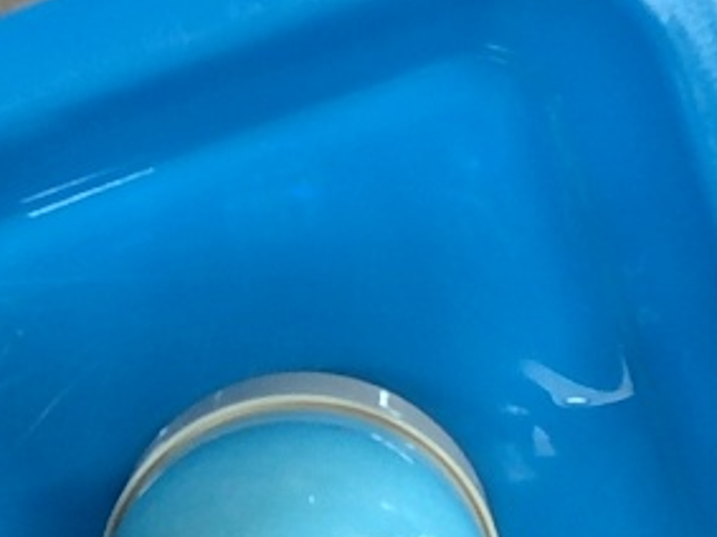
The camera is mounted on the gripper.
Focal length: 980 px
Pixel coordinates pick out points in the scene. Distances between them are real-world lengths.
From point 285,89 to point 447,348 it is 4.9 centimeters.
From point 495,254 to point 632,64 it is 3.9 centimeters.
From point 203,404 to point 525,3 it is 7.9 centimeters.
Looking through the camera, point 525,3 is about 13.5 centimeters away.
From the lens, point 285,89 is about 14.6 centimeters away.
The depth at point 632,64 is 13.3 centimeters.
The distance from the camera to point 447,348 is 16.0 centimeters.
